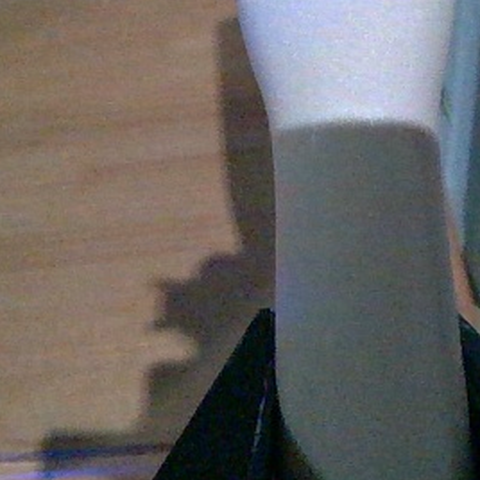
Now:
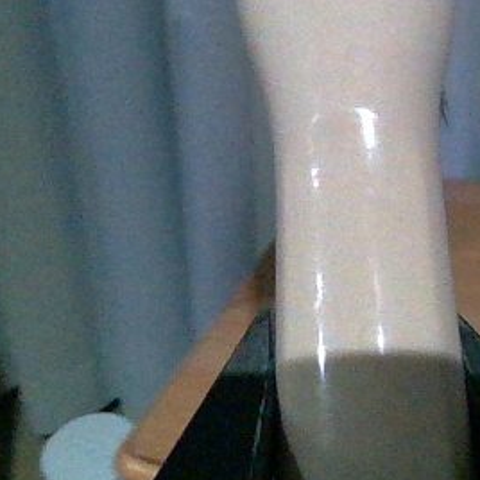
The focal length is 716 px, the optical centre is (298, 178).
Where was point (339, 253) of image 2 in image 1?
moved
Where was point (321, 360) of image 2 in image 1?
moved
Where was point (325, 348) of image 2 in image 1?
moved
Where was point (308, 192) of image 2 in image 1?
moved
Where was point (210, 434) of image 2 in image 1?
on the gripper
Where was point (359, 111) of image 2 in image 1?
moved
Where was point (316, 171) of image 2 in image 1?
moved
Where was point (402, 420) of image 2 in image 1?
moved
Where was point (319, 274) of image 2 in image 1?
moved
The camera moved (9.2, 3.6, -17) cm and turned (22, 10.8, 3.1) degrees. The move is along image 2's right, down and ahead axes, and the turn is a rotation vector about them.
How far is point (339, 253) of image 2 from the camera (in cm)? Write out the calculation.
Same point in image 1: it moved, so can't triangulate
Depth by eye: about 8.4 cm
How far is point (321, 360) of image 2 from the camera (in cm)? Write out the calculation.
Same point in image 1: it moved, so can't triangulate
Depth by eye: about 7.9 cm
